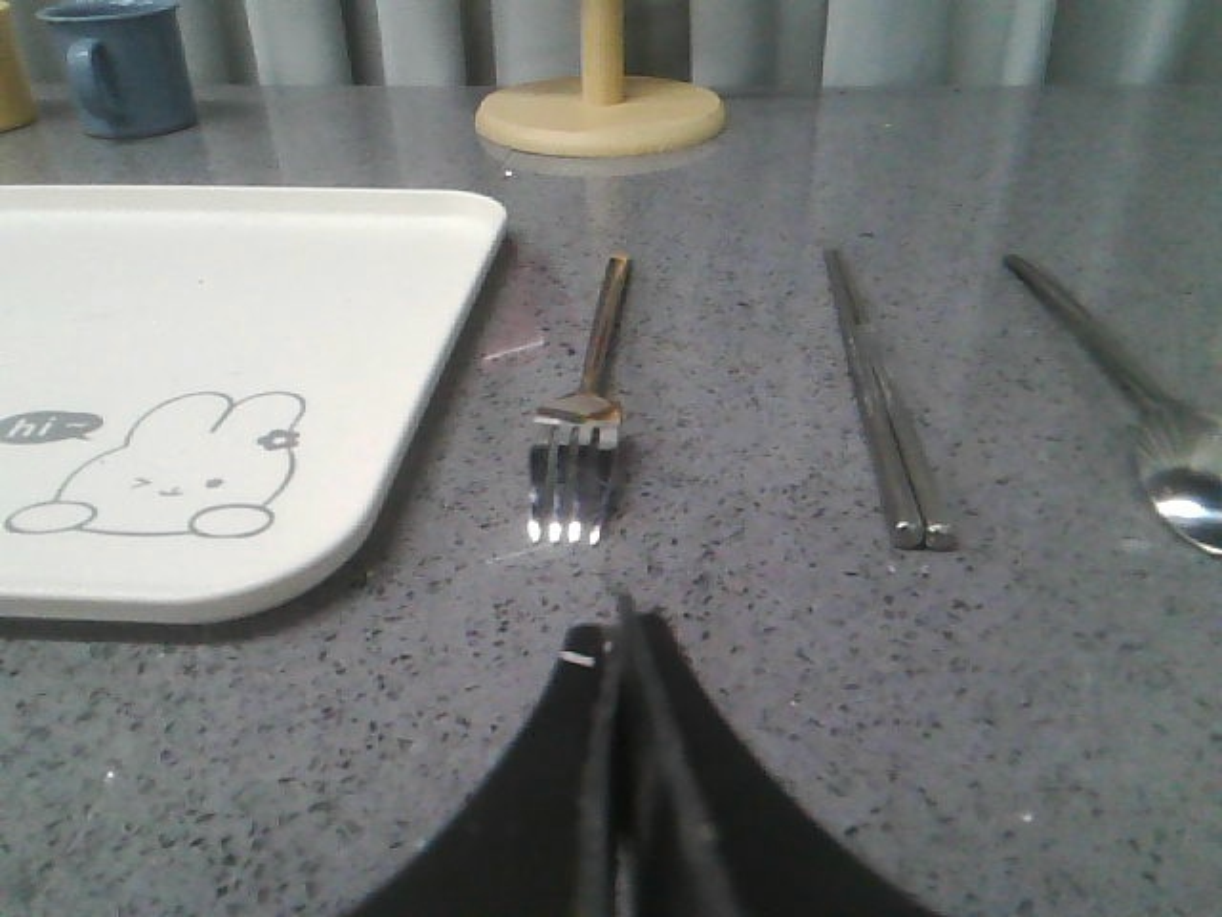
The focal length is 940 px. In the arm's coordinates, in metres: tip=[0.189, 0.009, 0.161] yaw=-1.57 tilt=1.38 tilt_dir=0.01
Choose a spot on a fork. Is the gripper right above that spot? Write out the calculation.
Fork: at (583, 409)
Spot straight below the gripper: below the image
Gap right in the image ≈ -0.011 m
Gap up in the image ≈ 0.128 m
Image right, in the arm's axes = (cos(yaw), sin(yaw)) = (cos(-1.57), sin(-1.57)) = (0.001, -1.000)
Image up, in the arm's axes = (-sin(yaw), cos(yaw)) = (1.000, 0.001)
Move = gap right · image right + gap up · image up = -0.011 · (0.001, -1.000) + 0.128 · (1.000, 0.001) = (0.128, 0.011) m
Goal = tip + move = (0.189, 0.009) + (0.128, 0.011) = (0.317, 0.020) m
Distance to move = √(0.128² + 0.011²) = 0.128 m
Lined up (within 0.02 m)? 0.128 ≥ 0.02, so no
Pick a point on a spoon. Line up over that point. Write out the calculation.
Spoon: at (1146, 423)
Spot straight below the gripper: below the image
Gap right in the image ≈ 0.148 m
Gap up in the image ≈ 0.151 m
Image right, in the arm's axes = (cos(yaw), sin(yaw)) = (cos(-1.57), sin(-1.57)) = (0.001, -1.000)
Image up, in the arm's axes = (-sin(yaw), cos(yaw)) = (1.000, 0.001)
Move = gap right · image right + gap up · image up = 0.148 · (0.001, -1.000) + 0.151 · (1.000, 0.001) = (0.151, -0.148) m
Goal = tip + move = (0.189, 0.009) + (0.151, -0.148) = (0.340, -0.139) m
Distance to move = √(0.151² + (-0.148)²) = 0.211 m
Lined up to begin with (within 0.02 m)? 0.211 ≥ 0.02, so no
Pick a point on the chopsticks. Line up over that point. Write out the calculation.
Chopsticks: at (883, 409)
Spot straight below the gripper: below the image
Gap right in the image ≈ 0.075 m
Gap up in the image ≈ 0.156 m
Image right, in the arm's axes = (cos(yaw), sin(yaw)) = (cos(-1.57), sin(-1.57)) = (0.001, -1.000)
Image up, in the arm's axes = (-sin(yaw), cos(yaw)) = (1.000, 0.001)
Move = gap right · image right + gap up · image up = 0.075 · (0.001, -1.000) + 0.156 · (1.000, 0.001) = (0.156, -0.075) m
Goal = tip + move = (0.189, 0.009) + (0.156, -0.075) = (0.345, -0.066) m
Distance to move = √(0.156² + (-0.075)²) = 0.173 m
Lined up to begin with (within 0.02 m)? 0.173 ≥ 0.02, so no
